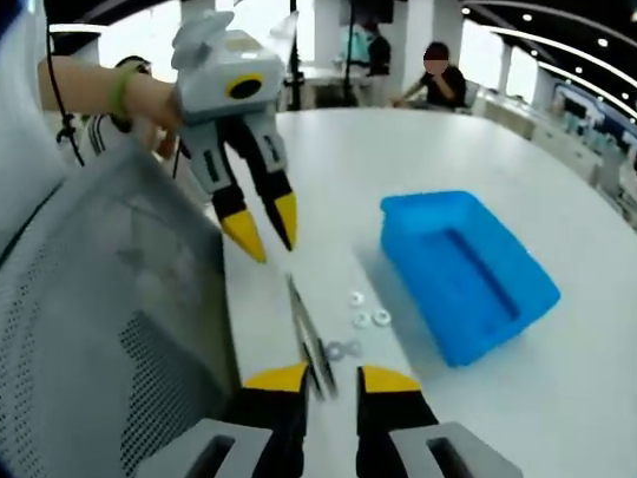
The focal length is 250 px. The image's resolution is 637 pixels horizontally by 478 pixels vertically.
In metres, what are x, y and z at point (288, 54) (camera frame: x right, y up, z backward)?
(-0.101, 0.572, -0.620)

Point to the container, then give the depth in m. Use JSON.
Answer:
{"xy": [470, 272], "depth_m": 0.229}

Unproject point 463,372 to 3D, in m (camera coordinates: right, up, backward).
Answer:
(0.115, -0.107, -0.155)

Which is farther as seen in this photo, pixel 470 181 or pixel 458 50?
pixel 458 50

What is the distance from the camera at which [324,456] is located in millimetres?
118

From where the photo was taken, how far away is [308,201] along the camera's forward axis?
33.1cm

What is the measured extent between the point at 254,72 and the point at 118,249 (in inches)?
6.16

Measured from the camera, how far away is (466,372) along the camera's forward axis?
155 mm

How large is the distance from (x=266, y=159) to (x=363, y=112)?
65.4 cm

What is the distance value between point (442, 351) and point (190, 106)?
26.2 centimetres

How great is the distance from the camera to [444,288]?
0.161 metres

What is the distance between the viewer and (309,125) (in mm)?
600

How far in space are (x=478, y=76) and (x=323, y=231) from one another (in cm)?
532.9

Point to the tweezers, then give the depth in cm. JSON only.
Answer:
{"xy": [309, 342], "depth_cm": 18.5}

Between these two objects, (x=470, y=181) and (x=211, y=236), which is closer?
(x=211, y=236)

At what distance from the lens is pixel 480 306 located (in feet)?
0.649

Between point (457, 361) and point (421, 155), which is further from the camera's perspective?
point (421, 155)

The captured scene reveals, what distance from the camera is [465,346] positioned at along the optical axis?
0.139 m

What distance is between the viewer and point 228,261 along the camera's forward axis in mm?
249
